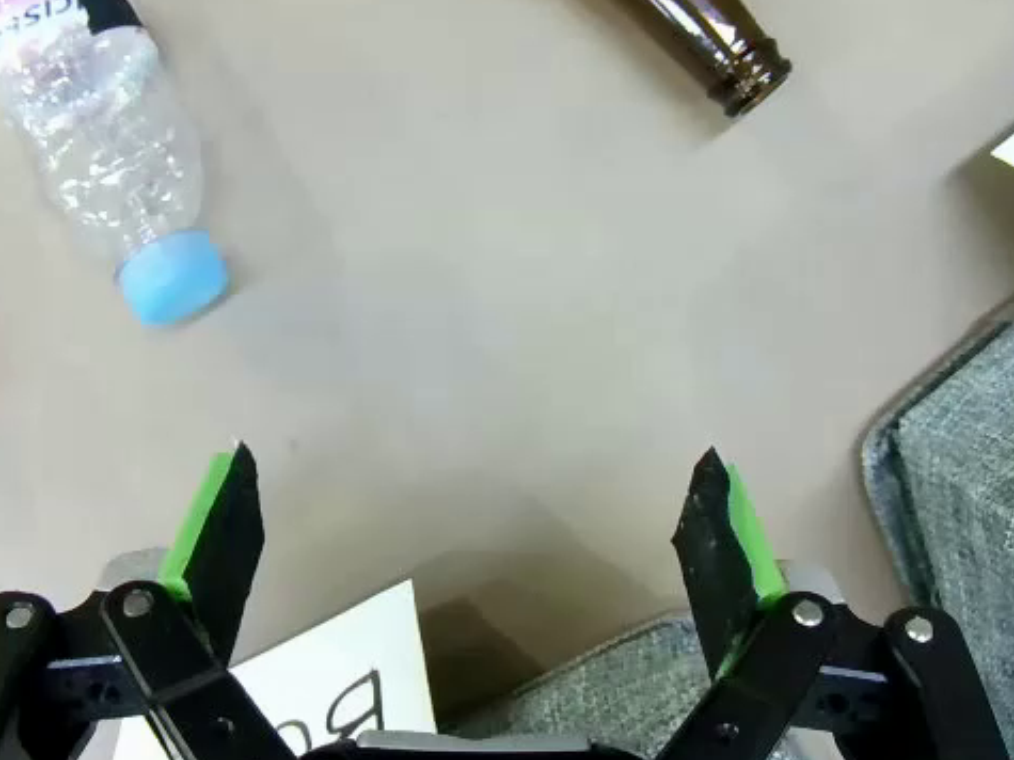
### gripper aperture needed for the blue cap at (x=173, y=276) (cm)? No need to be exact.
3

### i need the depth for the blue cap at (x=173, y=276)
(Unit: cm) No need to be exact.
22

